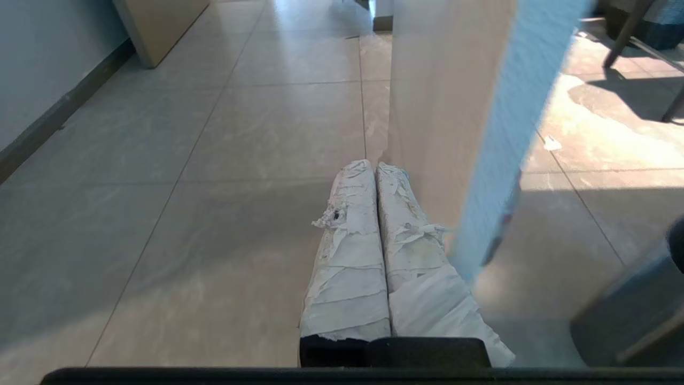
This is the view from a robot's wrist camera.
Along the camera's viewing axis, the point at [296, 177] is 112.3 cm out.
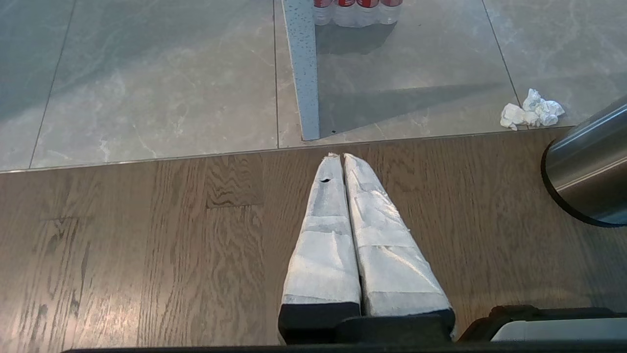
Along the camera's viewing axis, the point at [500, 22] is 90.7 cm out.
